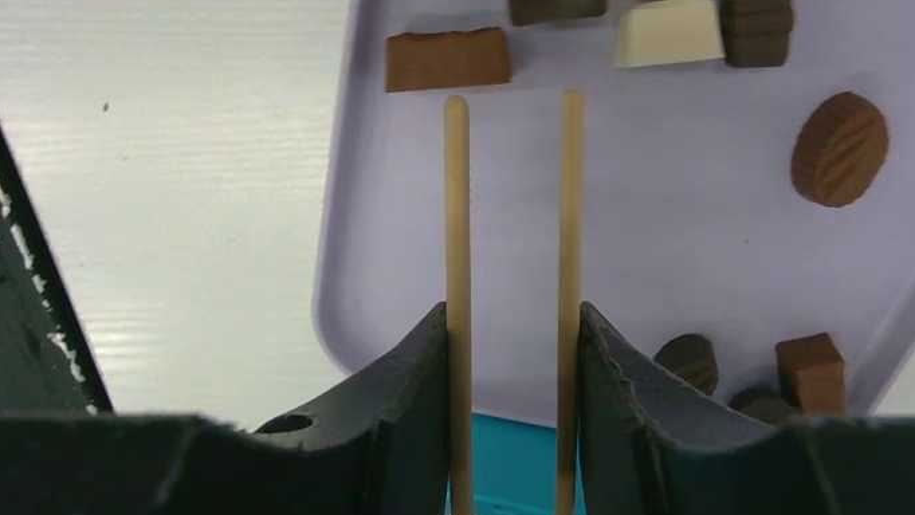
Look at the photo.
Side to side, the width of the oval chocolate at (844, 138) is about 2.6 cm.
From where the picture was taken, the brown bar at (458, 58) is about 16.2 cm away.
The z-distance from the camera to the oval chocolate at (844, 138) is 17.7 cm.
